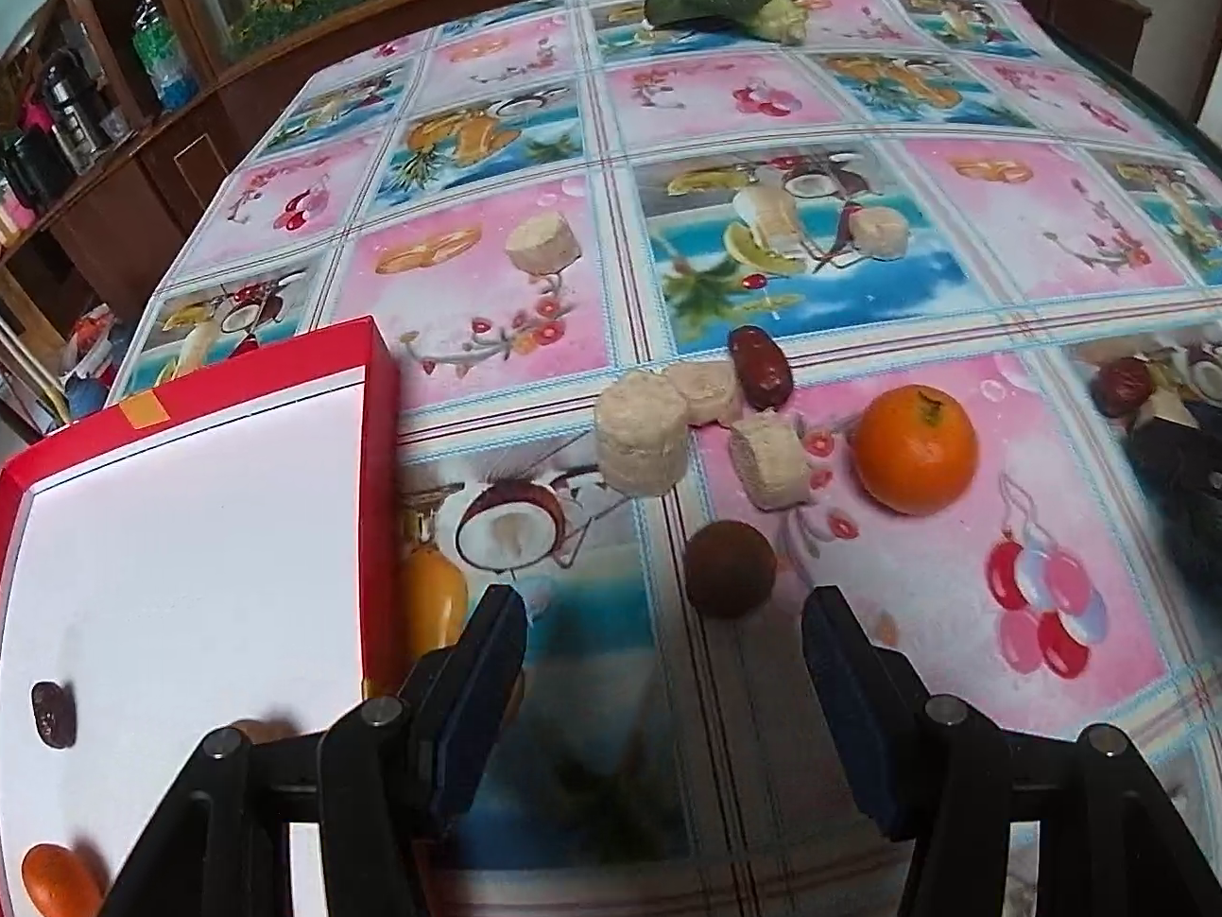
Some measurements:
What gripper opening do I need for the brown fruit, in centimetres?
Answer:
about 2.2 centimetres
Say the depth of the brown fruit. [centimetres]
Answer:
about 13.2 centimetres
